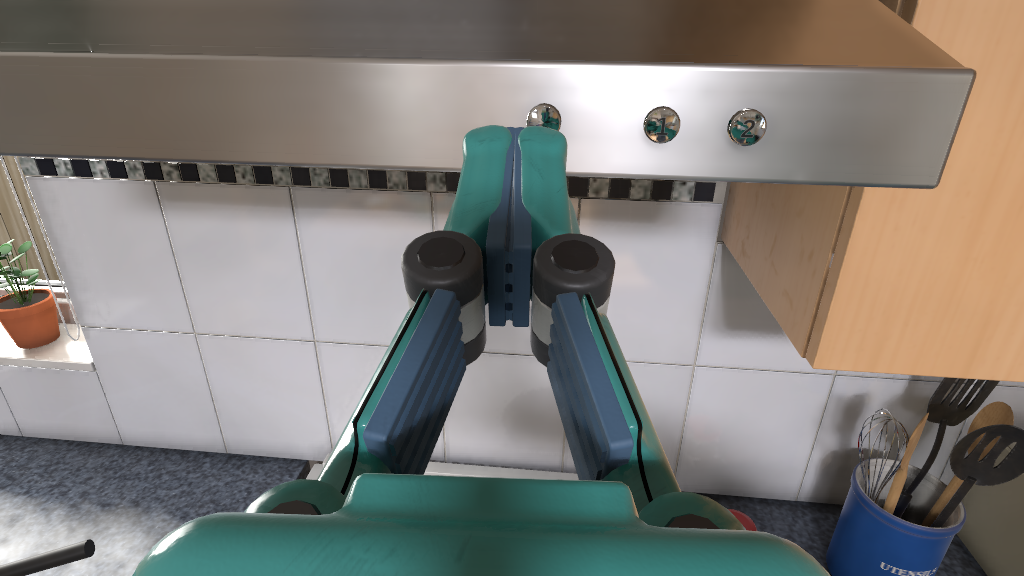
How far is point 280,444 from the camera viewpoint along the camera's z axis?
984 millimetres

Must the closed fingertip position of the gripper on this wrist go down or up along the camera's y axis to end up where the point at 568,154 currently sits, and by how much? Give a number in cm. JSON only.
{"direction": "up", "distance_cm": 3.8}

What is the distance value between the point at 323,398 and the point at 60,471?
19.08 inches

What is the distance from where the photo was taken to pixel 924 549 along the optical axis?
69.2 centimetres

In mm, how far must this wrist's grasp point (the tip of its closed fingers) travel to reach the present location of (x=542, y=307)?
40

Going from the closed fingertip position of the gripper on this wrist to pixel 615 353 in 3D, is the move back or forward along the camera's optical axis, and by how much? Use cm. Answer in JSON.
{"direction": "back", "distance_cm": 3.9}

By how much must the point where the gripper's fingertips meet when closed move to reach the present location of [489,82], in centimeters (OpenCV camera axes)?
(-1.0, -6.7, 10.4)

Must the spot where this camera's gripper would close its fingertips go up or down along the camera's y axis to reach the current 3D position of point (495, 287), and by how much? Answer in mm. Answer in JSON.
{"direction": "down", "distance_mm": 21}

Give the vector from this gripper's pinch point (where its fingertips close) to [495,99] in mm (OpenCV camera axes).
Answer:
(-8, -60, 107)

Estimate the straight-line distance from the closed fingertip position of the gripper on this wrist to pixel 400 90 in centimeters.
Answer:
13.6

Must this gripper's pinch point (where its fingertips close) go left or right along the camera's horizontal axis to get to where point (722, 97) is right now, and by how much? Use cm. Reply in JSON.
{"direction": "right", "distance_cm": 8.7}

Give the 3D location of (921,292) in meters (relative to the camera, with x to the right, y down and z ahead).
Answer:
(0.311, 0.003, 0.425)

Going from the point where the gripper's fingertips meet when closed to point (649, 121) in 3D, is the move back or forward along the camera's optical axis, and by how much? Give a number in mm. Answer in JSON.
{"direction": "forward", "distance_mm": 100}

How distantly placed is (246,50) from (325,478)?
9.18 inches

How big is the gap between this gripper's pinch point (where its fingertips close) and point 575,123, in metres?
0.122

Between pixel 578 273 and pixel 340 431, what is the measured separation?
0.944m

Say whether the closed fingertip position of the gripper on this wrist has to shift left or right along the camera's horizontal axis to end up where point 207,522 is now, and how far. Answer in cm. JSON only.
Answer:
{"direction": "left", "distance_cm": 3.1}

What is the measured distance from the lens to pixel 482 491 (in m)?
0.063

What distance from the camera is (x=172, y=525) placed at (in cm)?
86.5

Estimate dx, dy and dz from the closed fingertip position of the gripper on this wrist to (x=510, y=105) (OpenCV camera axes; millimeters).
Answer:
(-1, -58, 107)
